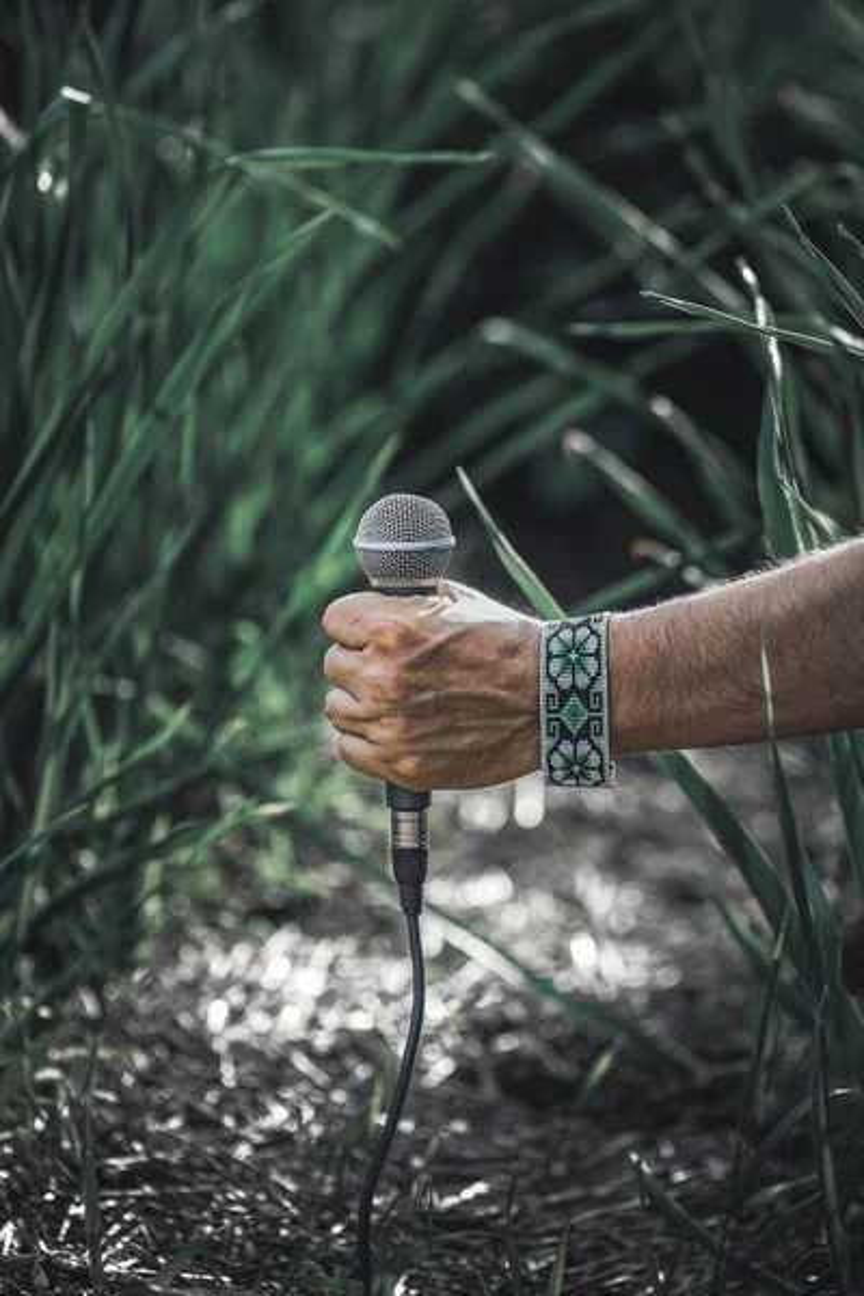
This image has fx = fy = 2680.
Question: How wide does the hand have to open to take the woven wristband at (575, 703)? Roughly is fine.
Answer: approximately 3 centimetres

